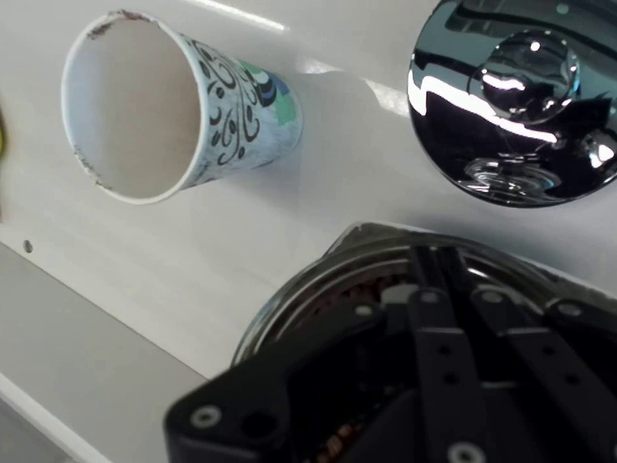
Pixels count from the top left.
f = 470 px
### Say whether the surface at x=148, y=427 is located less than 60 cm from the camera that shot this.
Yes.

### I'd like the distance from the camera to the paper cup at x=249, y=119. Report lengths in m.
Somewhere near 0.246 m.

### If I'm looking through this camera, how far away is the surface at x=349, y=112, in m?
About 0.303 m.

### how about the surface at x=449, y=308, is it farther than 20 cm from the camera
No.

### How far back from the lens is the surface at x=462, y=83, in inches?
It's 9.9 in away.

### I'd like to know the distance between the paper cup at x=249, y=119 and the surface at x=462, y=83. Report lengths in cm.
Estimated: 11.6 cm.

